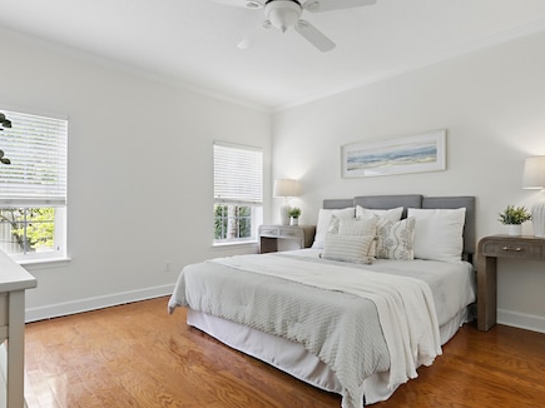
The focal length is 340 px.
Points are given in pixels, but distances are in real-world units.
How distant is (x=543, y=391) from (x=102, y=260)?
4022 mm

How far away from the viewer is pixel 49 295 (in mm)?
3567

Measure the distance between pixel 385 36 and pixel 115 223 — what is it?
3431 mm

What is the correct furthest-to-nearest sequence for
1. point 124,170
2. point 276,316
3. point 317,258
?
point 124,170 > point 317,258 > point 276,316

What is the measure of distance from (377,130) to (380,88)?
0.51 metres

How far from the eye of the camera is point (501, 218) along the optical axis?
9.68ft

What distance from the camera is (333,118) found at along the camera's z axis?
4.65m

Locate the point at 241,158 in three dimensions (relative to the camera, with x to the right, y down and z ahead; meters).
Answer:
(-0.44, -0.68, 5.22)

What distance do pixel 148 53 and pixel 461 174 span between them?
3.49 m

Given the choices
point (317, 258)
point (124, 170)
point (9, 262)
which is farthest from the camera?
point (124, 170)

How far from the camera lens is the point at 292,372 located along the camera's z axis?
2147mm

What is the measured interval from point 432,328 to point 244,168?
3.68m

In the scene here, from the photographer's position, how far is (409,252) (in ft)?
10.3

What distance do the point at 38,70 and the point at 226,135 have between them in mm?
2164

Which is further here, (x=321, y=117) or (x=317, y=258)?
(x=321, y=117)

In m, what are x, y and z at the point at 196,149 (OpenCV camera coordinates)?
(-0.98, -0.72, 4.67)

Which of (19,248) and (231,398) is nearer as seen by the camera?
(231,398)

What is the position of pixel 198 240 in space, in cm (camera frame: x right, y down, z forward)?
(-96, 50, 469)

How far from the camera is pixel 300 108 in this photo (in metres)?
5.11

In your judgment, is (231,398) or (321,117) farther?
(321,117)

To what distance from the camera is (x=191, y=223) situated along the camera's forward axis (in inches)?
182

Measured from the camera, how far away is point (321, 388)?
2005mm

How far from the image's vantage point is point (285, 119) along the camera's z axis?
5349mm
